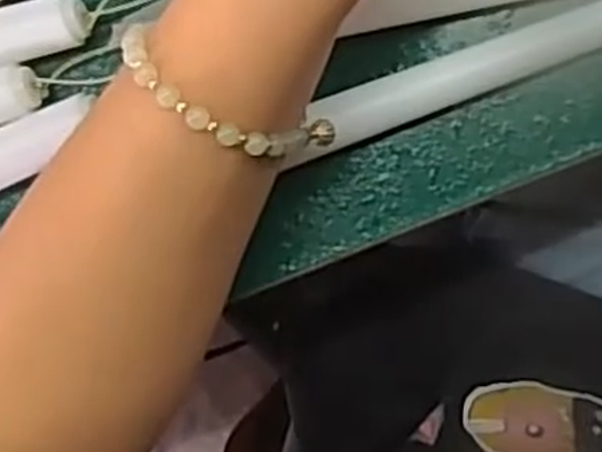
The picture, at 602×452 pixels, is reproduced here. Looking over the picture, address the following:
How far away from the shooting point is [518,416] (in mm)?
446

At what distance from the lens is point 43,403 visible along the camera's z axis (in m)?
0.26

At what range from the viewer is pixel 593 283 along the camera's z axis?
1.591 feet

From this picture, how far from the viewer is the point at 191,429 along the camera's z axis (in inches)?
39.63

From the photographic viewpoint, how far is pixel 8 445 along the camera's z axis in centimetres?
26.4

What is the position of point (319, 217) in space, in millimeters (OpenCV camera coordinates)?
(7, -3, 310)

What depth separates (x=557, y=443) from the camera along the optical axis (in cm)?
43.5

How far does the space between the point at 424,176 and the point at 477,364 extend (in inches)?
7.66

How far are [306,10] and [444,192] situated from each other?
100mm

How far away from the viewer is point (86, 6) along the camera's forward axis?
0.31m

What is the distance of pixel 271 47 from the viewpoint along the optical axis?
22.6 cm

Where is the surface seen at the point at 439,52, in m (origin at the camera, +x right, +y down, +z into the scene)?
(0.044, -0.055, 0.296)

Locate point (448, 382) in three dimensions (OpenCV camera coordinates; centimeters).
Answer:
(7.3, 7.7, 46.4)

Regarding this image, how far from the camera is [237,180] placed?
0.814 ft
